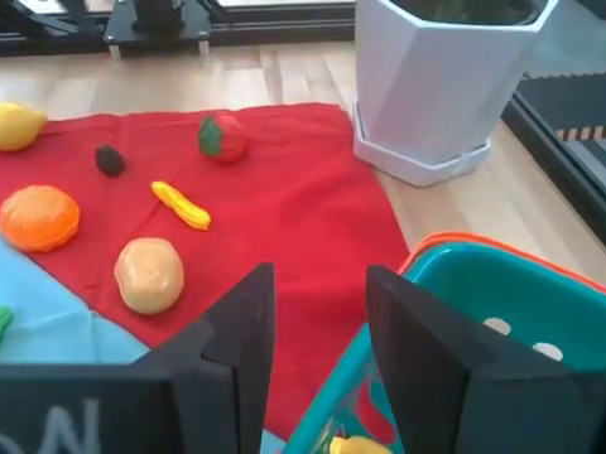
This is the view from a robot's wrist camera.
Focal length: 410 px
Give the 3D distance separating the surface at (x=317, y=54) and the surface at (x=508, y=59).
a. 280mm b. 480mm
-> a
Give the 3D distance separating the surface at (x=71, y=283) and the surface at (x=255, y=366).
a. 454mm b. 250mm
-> b
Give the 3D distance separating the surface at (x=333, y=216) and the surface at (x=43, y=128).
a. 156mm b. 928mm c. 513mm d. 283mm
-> d
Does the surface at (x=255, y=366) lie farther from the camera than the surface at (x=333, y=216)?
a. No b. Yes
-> a
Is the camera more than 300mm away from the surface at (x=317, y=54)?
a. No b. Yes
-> b
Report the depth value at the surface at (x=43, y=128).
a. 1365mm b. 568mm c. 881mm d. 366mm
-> d
